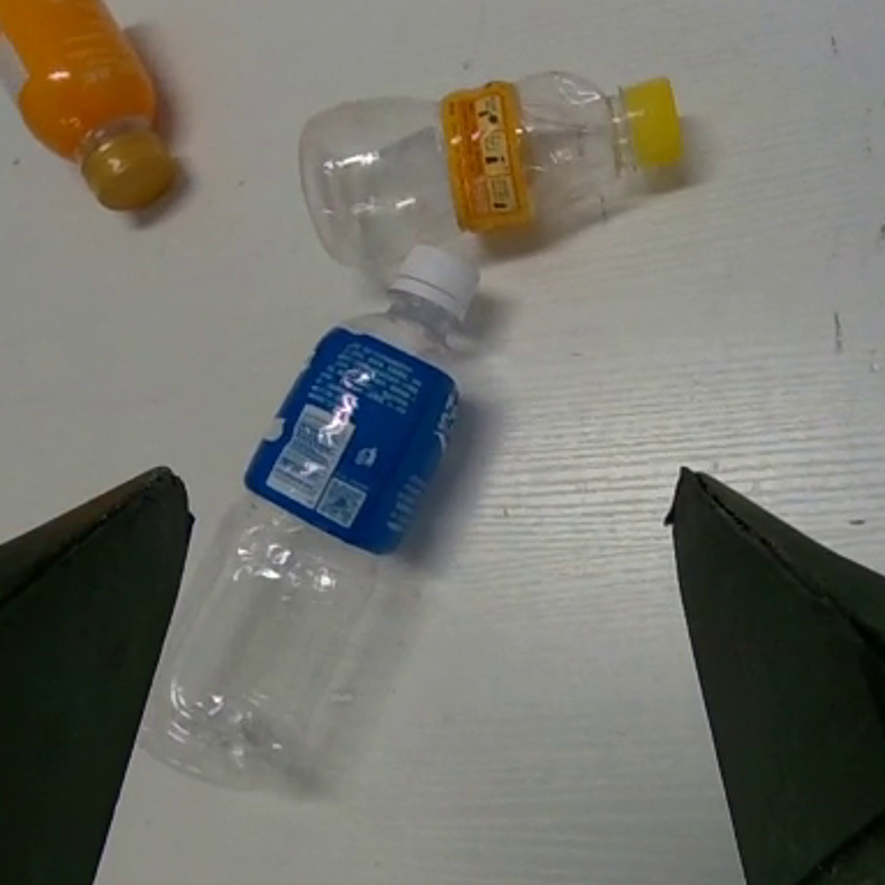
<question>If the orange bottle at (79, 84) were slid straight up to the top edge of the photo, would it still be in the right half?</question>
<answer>no</answer>
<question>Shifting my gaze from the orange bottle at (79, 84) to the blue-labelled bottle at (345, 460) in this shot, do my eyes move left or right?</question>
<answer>right</answer>
